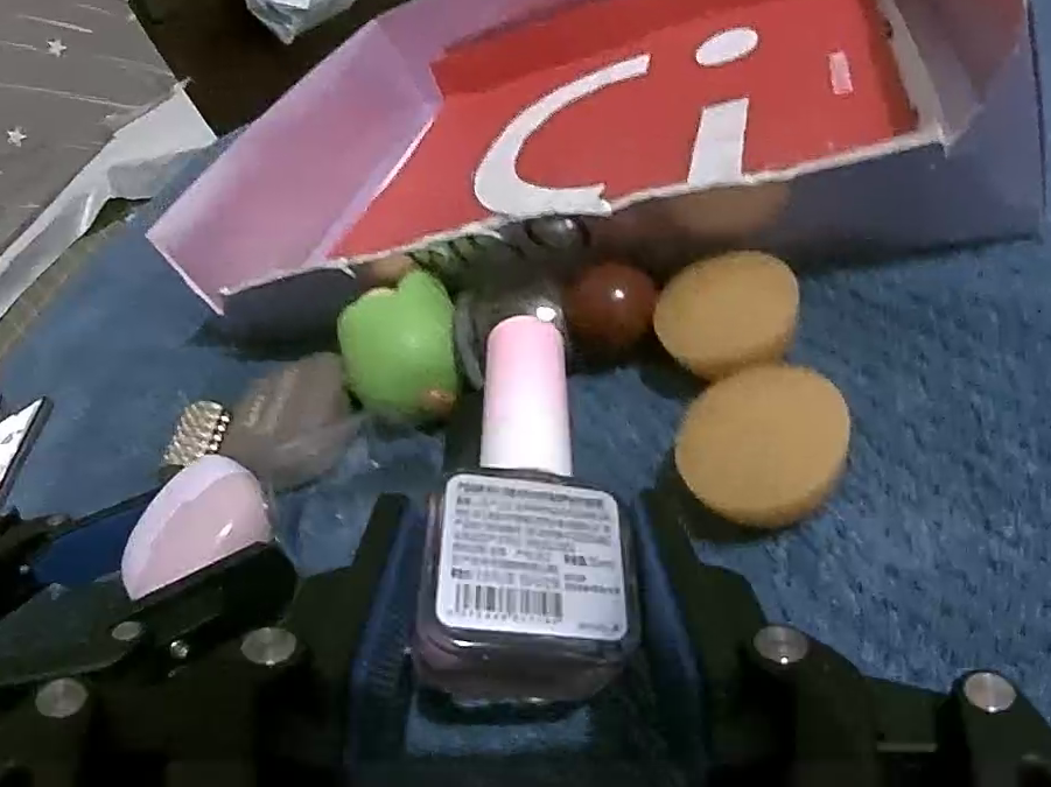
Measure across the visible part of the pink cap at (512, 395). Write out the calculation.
Actual span ≈ 1.6 cm
Edge pixels: (483, 395), (567, 395)
Span in pixels = 567 − 483 = 84 px
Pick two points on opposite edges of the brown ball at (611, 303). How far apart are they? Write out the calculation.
Actual span ≈ 2.5 cm
Edge pixels: (602, 263), (624, 353)
Span in pixels = √((624 − 602)² + (353 − 263)²) = 93 px
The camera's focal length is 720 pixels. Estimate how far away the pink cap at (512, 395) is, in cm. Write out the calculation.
Distance = focal length × actual span ÷ span in pixels = 720 × 1.6 ÷ 84 = 13.7 cm
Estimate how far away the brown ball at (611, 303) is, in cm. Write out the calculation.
Distance = focal length × actual span ÷ span in pixels = 720 × 2.5 ÷ 93 = 19.4 cm
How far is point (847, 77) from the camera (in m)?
0.250
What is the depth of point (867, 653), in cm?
11.1
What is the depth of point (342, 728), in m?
0.068
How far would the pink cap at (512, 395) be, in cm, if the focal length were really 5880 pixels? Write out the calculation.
Distance = focal length × actual span ÷ span in pixels = 5880 × 1.6 ÷ 84 = 112.0 cm
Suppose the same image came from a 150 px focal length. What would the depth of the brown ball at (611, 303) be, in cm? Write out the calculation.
Distance = focal length × actual span ÷ span in pixels = 150 × 2.5 ÷ 93 = 4.0 cm
